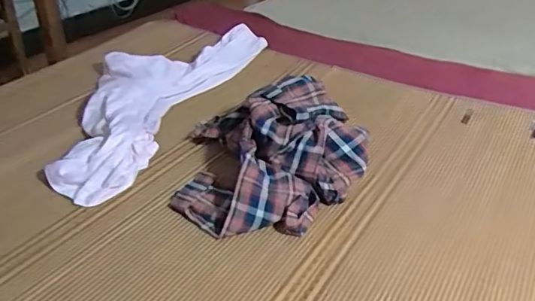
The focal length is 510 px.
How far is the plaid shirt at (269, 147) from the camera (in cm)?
86.5
